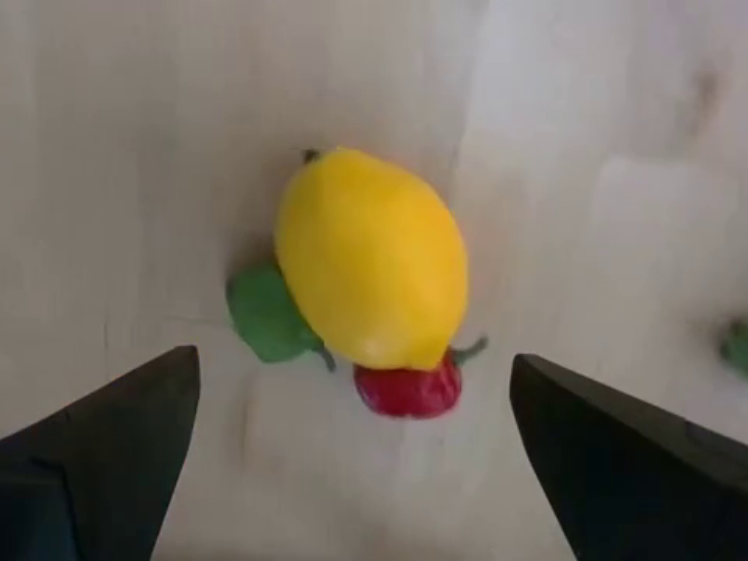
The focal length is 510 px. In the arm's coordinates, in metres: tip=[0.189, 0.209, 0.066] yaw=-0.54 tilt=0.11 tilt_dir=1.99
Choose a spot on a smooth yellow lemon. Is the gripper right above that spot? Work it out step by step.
Smooth yellow lemon: at (373, 257)
Spot straight below the gripper: (362, 323)
Gap right in the picture ≈ 0.002 m
Gap up in the picture ≈ 0.019 m
Picture right, in the arm's axes = (cos(yaw), sin(yaw)) = (cos(-0.54), sin(-0.54)) = (0.858, -0.514)
Picture up, in the arm's axes = (-sin(yaw), cos(yaw)) = (0.514, 0.858)
Move = gap right × picture right + gap up × picture up = 0.002 × (0.858, -0.514) + 0.019 × (0.514, 0.858) = (0.011, 0.015) m
Goal = tip + move = (0.189, 0.209) + (0.011, 0.015) = (0.200, 0.224) m
Distance to move = √(0.011² + 0.015²) = 0.019 m
Lined up (within 0.02 m)? 0.019 < 0.02, so yes
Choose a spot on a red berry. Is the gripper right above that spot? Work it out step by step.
Red berry: at (405, 387)
Spot straight below the gripper: (362, 323)
Gap right in the picture ≈ 0.015 m
Gap up in the picture ≈ -0.032 m
Picture right, in the arm's axes = (cos(yaw), sin(yaw)) = (cos(-0.54), sin(-0.54)) = (0.858, -0.514)
Picture up, in the arm's axes = (-sin(yaw), cos(yaw)) = (0.514, 0.858)
Move = gap right × picture right + gap up × picture up = 0.015 × (0.858, -0.514) + (-0.032) × (0.514, 0.858) = (-0.004, -0.035) m
Goal = tip + move = (0.189, 0.209) + (-0.004, -0.035) = (0.185, 0.174) m
Distance to move = √((-0.004)² + (-0.035)²) = 0.035 m
Lined up (within 0.02 m)? 0.035 ≥ 0.02, so no
